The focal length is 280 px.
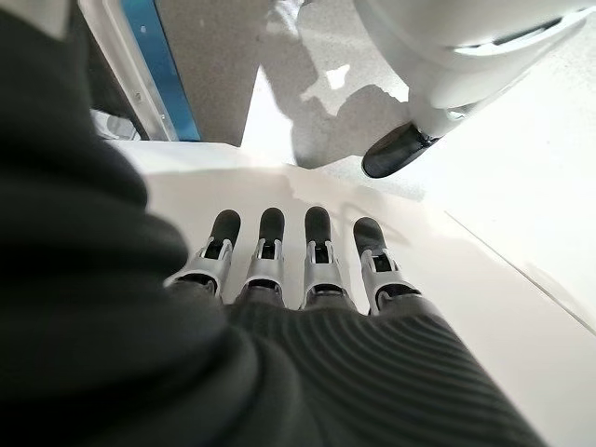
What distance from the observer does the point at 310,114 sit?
0.552 metres

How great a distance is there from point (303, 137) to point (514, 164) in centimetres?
37.8

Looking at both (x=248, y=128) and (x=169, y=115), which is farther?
(x=248, y=128)

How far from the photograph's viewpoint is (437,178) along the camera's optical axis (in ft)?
1.735

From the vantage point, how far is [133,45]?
11.70 inches

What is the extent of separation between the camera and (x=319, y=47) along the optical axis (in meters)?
0.515

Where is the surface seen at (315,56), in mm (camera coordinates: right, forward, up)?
(77, 522, 314)

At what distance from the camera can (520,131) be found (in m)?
0.473

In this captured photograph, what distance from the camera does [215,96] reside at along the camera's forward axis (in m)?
0.592

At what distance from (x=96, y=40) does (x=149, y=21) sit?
0.058 metres

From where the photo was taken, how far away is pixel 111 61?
299 mm

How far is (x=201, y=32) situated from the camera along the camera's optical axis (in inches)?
21.92

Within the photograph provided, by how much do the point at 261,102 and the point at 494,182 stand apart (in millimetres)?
463

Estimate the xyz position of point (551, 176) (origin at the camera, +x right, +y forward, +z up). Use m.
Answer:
(0.480, 0.476, 0.083)

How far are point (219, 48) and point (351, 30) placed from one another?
0.833 feet

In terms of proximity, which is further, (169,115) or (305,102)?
(305,102)

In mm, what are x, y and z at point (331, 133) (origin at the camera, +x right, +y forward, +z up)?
(115, 552, 181)

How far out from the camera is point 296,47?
20.70 inches

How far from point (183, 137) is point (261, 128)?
219mm

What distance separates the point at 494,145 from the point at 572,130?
0.114 meters

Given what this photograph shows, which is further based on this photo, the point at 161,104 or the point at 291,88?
the point at 291,88
